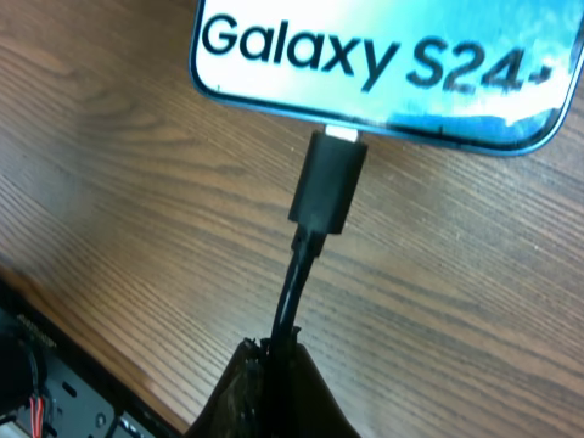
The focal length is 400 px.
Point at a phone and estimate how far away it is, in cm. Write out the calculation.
Position in the image: (449, 73)
Opposite edges: (192, 77), (578, 77)
Size in pixels = 578 - 192 = 386 px
Physical size: about 7.5 cm
Depth = focal length * physical size / size in pixels = 400 * 7.5 / 386 = 7.8 cm
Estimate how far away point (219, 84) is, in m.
0.09
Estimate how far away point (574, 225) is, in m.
0.22
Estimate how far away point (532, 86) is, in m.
0.07
